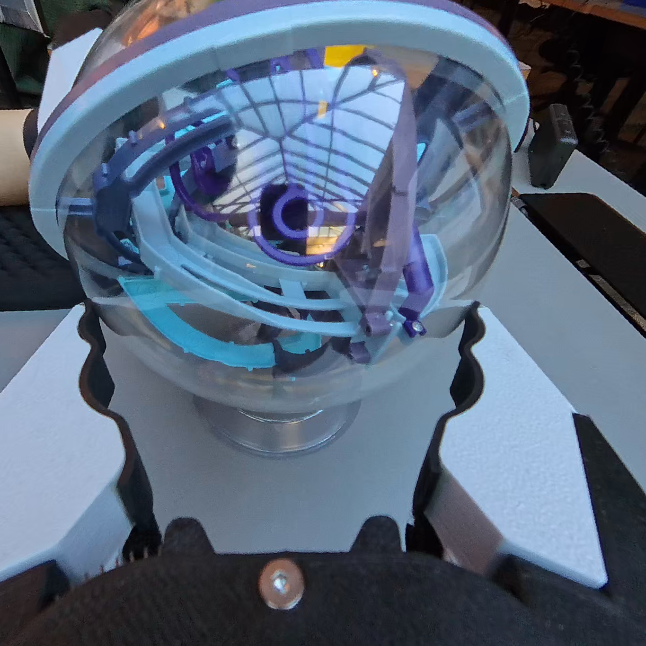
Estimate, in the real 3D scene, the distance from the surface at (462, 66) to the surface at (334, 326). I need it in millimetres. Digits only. 66
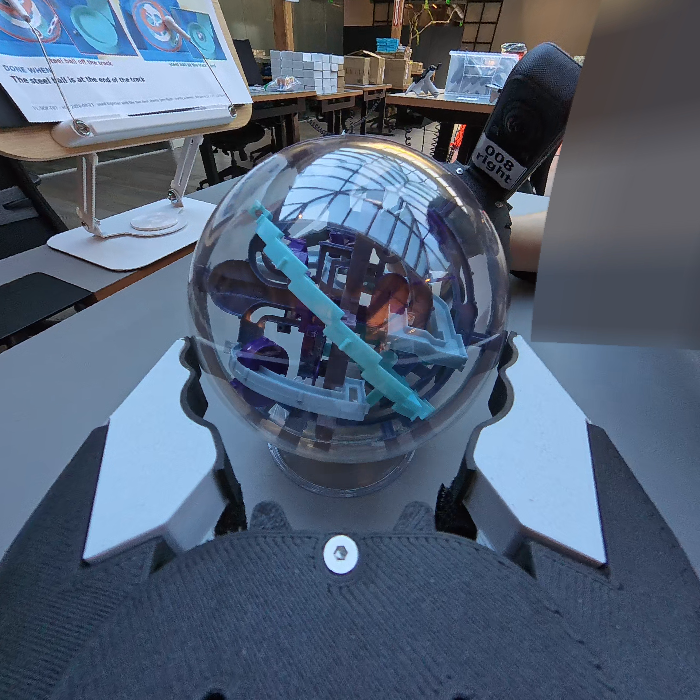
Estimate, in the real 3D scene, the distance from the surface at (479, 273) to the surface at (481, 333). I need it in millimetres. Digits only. 23
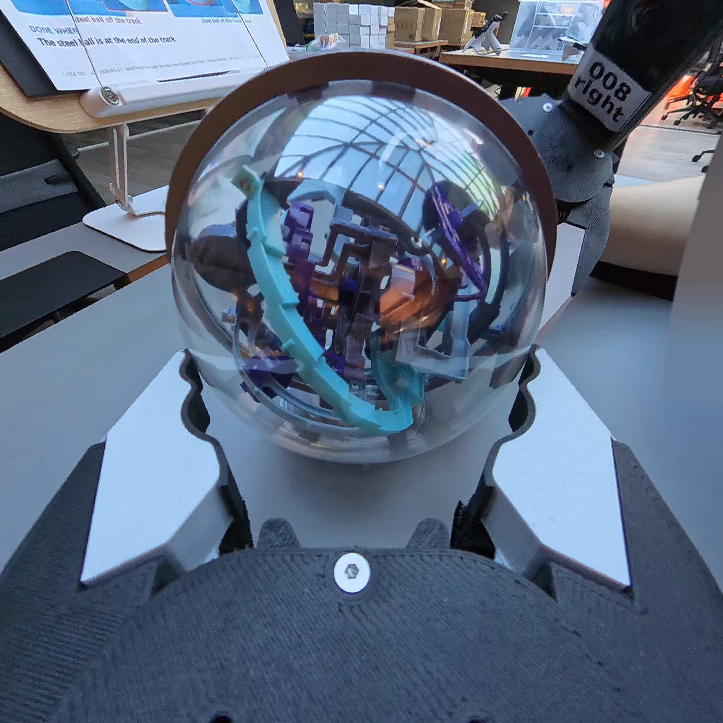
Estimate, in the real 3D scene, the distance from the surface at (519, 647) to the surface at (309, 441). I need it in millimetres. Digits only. 85
